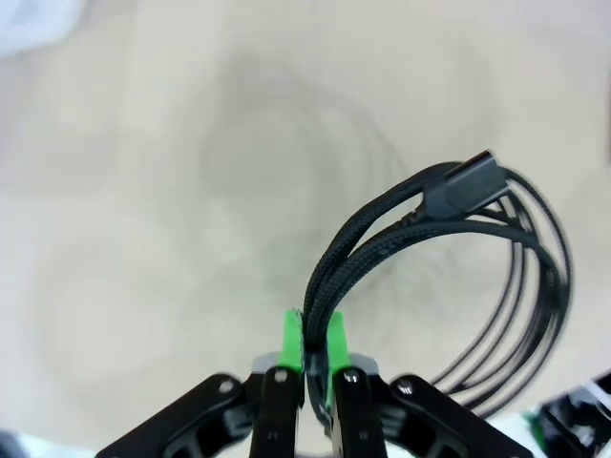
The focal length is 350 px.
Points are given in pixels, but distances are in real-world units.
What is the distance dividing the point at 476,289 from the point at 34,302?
0.366 metres

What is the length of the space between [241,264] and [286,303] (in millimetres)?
44

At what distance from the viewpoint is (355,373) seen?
0.333ft

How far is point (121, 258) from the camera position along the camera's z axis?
212mm

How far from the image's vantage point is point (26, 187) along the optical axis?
0.184 meters

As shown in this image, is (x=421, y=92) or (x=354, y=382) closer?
(x=354, y=382)

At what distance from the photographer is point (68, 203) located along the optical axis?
0.194 metres

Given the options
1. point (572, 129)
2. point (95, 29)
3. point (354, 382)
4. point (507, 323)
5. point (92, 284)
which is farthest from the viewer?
point (507, 323)

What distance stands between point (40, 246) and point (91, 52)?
5.56 inches

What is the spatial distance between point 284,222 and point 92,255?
5.40 inches

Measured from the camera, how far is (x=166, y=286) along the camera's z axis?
22.4cm

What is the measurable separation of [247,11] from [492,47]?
0.575 ft

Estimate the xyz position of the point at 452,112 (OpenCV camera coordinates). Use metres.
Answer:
(0.100, -0.086, 0.216)

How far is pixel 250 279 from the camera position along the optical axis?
23.2 cm

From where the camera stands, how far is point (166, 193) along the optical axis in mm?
204

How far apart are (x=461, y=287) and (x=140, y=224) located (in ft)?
0.810

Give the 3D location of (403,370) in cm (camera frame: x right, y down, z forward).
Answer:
(8.5, 11.9, 28.3)

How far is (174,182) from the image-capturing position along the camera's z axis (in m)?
0.203

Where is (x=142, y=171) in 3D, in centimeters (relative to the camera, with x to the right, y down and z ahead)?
(-10.3, -4.1, 19.7)

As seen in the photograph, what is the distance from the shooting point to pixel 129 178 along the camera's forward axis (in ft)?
0.647

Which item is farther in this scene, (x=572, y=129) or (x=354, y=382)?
(x=572, y=129)

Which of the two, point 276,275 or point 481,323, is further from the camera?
point 481,323

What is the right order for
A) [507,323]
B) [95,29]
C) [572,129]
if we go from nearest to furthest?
[95,29] < [572,129] < [507,323]
